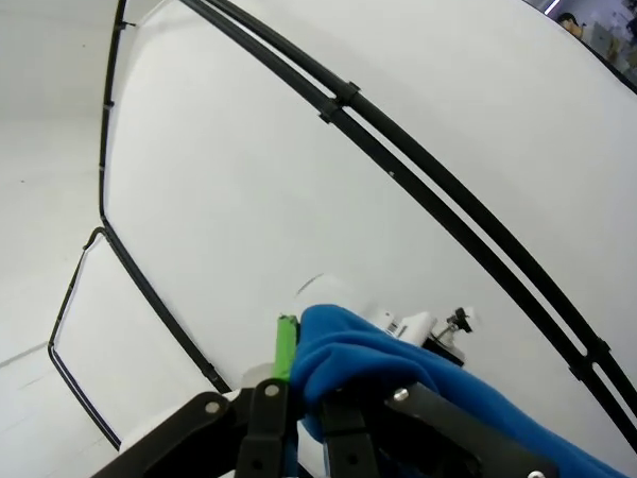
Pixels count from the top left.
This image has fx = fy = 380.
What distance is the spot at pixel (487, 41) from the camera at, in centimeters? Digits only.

64

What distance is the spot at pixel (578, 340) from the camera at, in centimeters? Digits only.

48

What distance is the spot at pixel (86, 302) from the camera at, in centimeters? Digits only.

140

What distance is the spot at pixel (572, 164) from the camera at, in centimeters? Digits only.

64

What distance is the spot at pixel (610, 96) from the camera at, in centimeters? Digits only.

56

